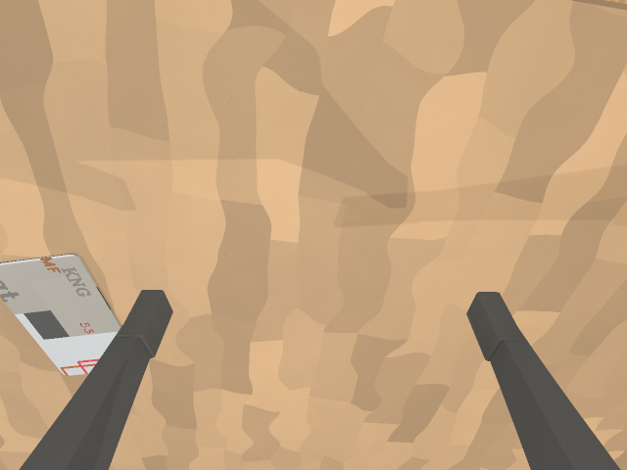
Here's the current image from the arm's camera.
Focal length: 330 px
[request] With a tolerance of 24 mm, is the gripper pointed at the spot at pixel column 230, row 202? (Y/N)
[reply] N
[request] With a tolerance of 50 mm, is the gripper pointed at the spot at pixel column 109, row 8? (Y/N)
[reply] N
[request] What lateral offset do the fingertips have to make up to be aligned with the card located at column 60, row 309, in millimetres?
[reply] 141 left
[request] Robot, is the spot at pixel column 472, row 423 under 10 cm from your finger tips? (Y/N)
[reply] N
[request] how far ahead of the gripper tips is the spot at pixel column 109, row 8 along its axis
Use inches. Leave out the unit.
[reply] 2.4
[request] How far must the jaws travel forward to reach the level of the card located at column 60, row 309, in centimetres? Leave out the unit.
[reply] 3.4
